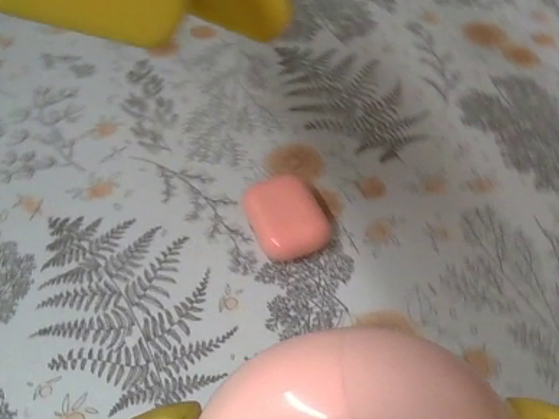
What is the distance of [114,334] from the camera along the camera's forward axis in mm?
322

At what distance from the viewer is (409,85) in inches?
17.85

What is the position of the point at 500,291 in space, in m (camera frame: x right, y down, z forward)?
(0.135, 0.050, 0.331)

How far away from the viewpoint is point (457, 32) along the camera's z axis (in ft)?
1.642

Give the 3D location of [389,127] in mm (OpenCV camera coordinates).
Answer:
(84, -62, 422)

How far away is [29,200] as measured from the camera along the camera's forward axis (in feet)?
1.262

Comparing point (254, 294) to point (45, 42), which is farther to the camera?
point (45, 42)

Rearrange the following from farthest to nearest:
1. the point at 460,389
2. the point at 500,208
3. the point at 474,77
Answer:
the point at 474,77
the point at 500,208
the point at 460,389

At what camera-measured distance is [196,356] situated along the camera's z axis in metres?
0.312

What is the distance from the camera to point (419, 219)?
36.7 cm

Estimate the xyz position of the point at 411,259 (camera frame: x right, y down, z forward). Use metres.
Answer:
(0.083, 0.032, 0.347)

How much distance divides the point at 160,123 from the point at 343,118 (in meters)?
0.136

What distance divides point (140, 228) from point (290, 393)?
0.312 m

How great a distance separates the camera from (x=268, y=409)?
7.0 cm

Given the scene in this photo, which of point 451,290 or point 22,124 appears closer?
point 451,290

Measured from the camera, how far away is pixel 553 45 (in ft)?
1.604

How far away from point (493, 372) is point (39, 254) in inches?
10.89

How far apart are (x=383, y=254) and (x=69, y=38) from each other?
332mm

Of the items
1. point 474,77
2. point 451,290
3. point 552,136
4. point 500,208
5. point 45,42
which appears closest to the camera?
point 451,290

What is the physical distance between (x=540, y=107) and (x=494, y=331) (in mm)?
215

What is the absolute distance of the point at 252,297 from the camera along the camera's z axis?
33.4 cm

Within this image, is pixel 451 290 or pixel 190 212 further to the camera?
pixel 190 212

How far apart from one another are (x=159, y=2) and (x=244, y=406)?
0.092m
